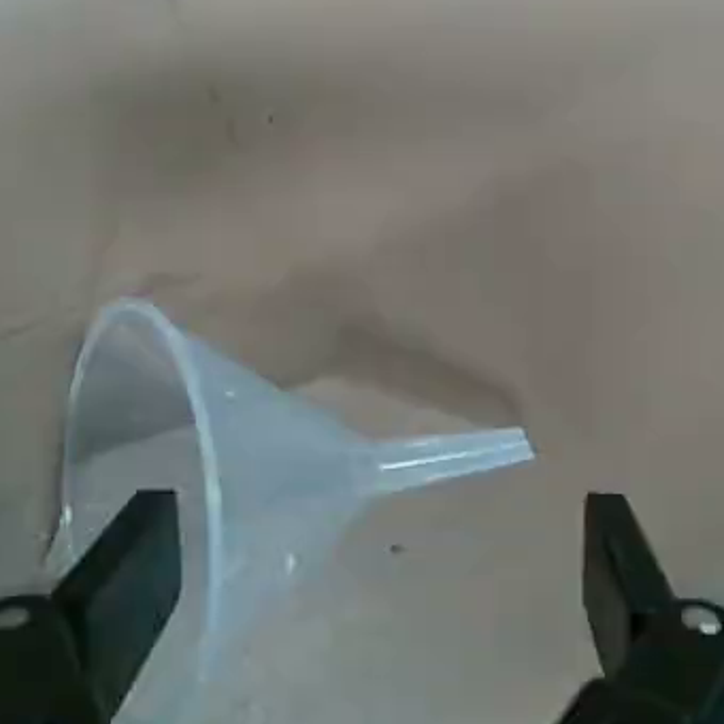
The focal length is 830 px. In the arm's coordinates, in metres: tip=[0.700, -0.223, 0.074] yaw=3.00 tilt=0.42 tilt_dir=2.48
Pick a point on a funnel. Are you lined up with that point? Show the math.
Funnel: at (267, 473)
Going straight down, the gripper lands at: (302, 353)
Error right in the image ≈ -0.015 m
Error up in the image ≈ -0.022 m
Image right, in the arm's axes = (cos(yaw), sin(yaw)) = (cos(3.00), sin(3.00)) = (-0.990, 0.141)
Image up, in the arm's axes = (-sin(yaw), cos(yaw)) = (-0.141, -0.990)
Move = error right · image right + error up · image up = -0.015 · (-0.990, 0.141) + (-0.022) · (-0.141, -0.990) = (0.018, 0.020) m
Goal = tip + move = (0.700, -0.223) + (0.018, 0.020) = (0.718, -0.203) m
Length of the move = √(0.018² + 0.020²) = 0.027 m
Lined up (within 0.02 m)? 0.027 ≥ 0.02, so no
